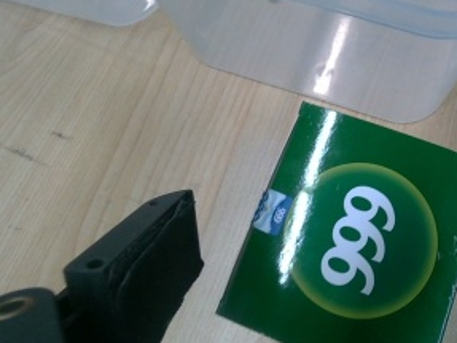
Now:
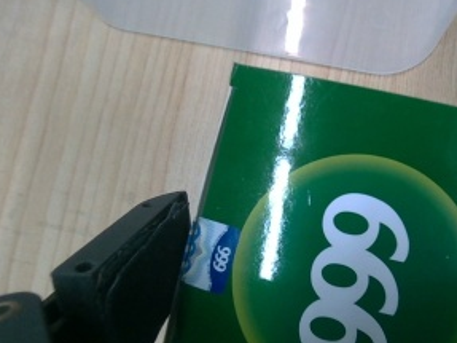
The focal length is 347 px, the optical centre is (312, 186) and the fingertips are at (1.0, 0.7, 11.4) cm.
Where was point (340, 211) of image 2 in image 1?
[355, 196]
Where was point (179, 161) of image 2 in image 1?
[236, 165]
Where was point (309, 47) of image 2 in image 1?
[345, 96]
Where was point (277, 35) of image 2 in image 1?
[322, 85]
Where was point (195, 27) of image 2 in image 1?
[262, 71]
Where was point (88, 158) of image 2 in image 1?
[169, 154]
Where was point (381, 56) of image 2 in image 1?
[397, 109]
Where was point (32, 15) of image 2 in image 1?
[148, 48]
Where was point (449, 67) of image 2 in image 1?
[447, 124]
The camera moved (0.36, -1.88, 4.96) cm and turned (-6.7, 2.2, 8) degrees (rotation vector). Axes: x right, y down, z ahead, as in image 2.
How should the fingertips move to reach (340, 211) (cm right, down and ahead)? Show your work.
Same point in image 1: (355, 196)
Lens distortion: small
With the camera's turn undone = (355, 196) rotated by (6.7, -2.2, -8) degrees = (340, 150)
Parallax in y = 150 - 211 = -61 px
Pixels from centre = 150 - 186 = -36 px
Depth = (focal length * move down - pixels from centre * move ahead) / parallax = (347 * (-1.88) - (-36) * 4.96) / (-61) = (-652.36 - (-178.56)) / (-61) = -473.8 / (-61) = 7.8 cm
Right of the camera = (x - centre x) * depth / focal length = (340 - 312) * 7.8 / 347 = 0.6 cm
Down from the camera = (y - centre y) * depth / focal length = (211 - 186) * 7.8 / 347 = 0.6 cm
From the fingertips = (right, down, depth) - fingertips = (0.6, 0.6, 7.8) - (1.0, 0.7, 11.4) = (-0.4, -0.1, -3.6) cm
Between the fingers? maybe
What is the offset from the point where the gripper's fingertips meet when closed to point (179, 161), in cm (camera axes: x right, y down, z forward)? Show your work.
Same point in image 1: (236, 165)
Lens distortion: small
With the camera's turn undone = (236, 165) rotated by (6.7, -2.2, -8) degrees = (216, 136)
Parallax in x = 216 - 179 = 37 px
Pixels from centre = 216 - 312 = -96 px
Depth = (focal length * move right - pixels from centre * move ahead) / parallax = (347 * 0.36 - (-96) * 4.96) / 37 = (124.92 - (-476.16)) / 37 = 601.08 / 37 = 16.2 cm
Right of the camera = (x - centre x) * depth / focal length = (179 - 312) * 16.2 / 347 = -6.2 cm
Down from the camera = (y - centre y) * depth / focal length = (161 - 186) * 16.2 / 347 = -1.2 cm
From the fingertips = (right, down, depth) - fingertips = (-6.2, -1.2, 16.2) - (1.0, 0.7, 11.4) = (-7.2, -1.9, 4.8) cm
Between the fingers? no
